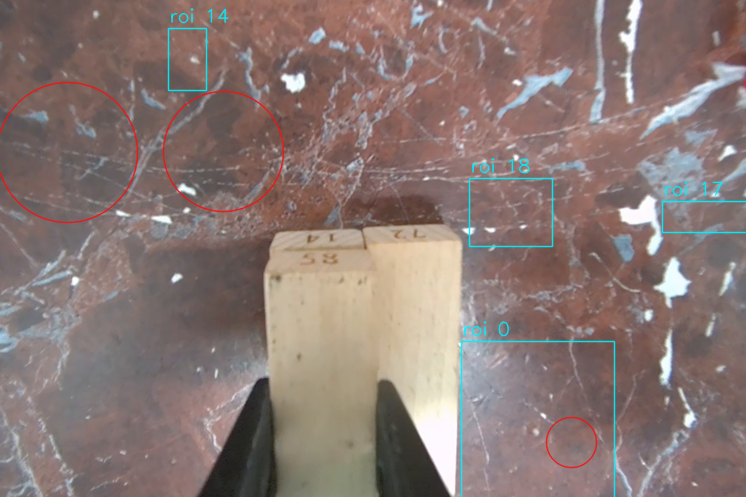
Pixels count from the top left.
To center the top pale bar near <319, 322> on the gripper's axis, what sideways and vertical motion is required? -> I'd say 0.002 m to the left and 0.027 m up.
